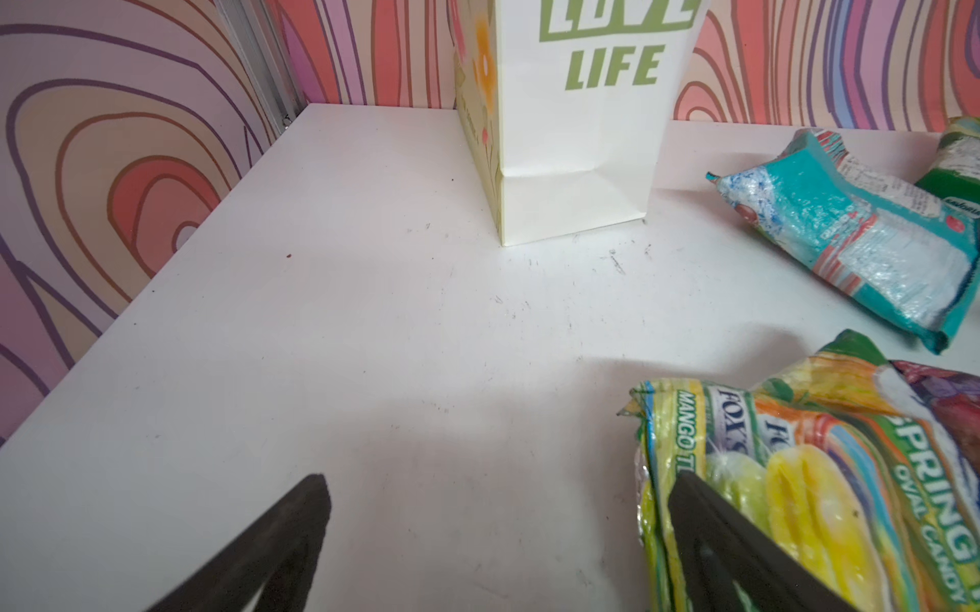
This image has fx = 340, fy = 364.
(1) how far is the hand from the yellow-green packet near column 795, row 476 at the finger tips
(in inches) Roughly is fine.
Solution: 4
